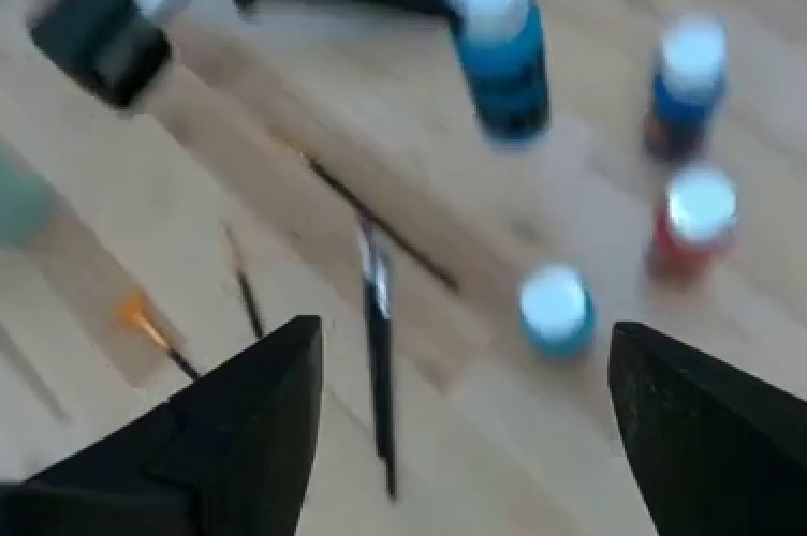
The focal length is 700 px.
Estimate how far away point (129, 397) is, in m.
0.445
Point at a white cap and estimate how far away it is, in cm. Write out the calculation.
Position in the image: (692, 39)
Edges: (659, 55), (726, 55)
Span in the image = 726 - 659 = 67 px
Physical span ≈ 2.8 cm
Depth = focal length * physical span / span in the image = 700 * 2.8 / 67 = 29.3 cm
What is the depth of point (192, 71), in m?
0.506
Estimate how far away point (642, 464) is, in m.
0.094
